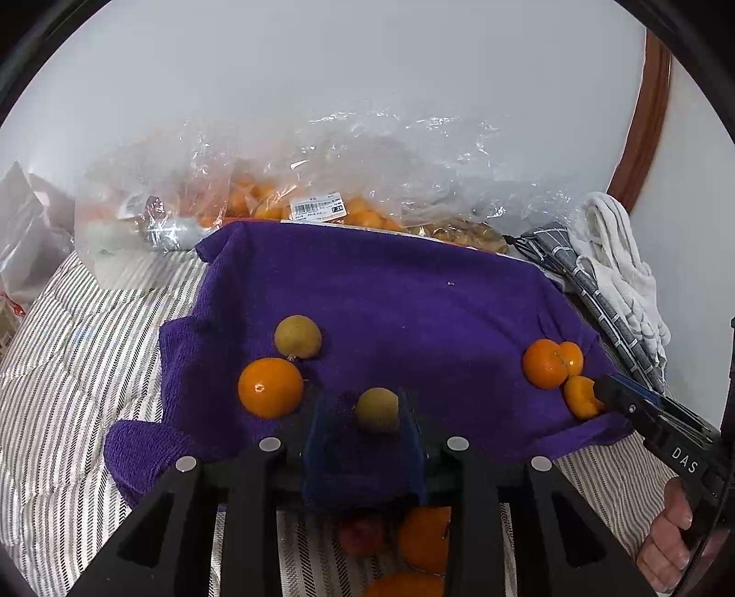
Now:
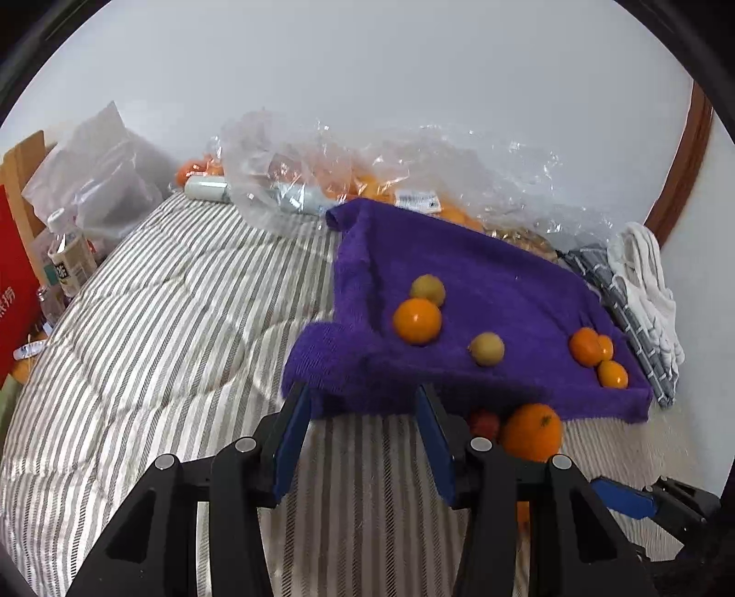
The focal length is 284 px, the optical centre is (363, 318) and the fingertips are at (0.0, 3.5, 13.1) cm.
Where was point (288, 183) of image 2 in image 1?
[163, 219]
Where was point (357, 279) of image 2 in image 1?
[183, 347]
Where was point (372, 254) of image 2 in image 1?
[234, 294]
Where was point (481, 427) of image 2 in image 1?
[358, 534]
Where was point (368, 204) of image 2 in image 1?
[242, 228]
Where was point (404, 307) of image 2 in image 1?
[247, 373]
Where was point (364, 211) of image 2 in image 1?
[232, 239]
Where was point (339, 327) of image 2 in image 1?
[140, 425]
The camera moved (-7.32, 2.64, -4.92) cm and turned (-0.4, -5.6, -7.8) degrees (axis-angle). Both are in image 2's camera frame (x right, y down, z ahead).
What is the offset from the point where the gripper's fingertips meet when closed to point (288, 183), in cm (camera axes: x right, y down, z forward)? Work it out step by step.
Match in image 1: (163, 219)
Lens distortion: too large to triangulate
Estimated depth: about 27.0 cm
Right of the camera: about -8.0 cm
Down from the camera: about -14.4 cm
Offset = (right, down, depth) - fingertips = (-8.0, -14.4, 27.0) - (0.0, 3.5, 13.1) = (-8.0, -17.9, 13.9) cm
Between the fingers? no
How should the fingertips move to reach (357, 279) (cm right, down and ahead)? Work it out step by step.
Match in image 1: (183, 347)
Lens distortion: too large to triangulate
Estimated depth: about 17.4 cm
Right of the camera = (x - centre x) * depth / focal length = (357 - 363) * 17.4 / 284 = -0.4 cm
Down from the camera = (y - centre y) * depth / focal length = (279 - 318) * 17.4 / 284 = -2.4 cm
Offset = (right, down, depth) - fingertips = (-0.4, -2.4, 17.4) - (0.0, 3.5, 13.1) = (-0.4, -5.9, 4.3) cm
Between the fingers? no
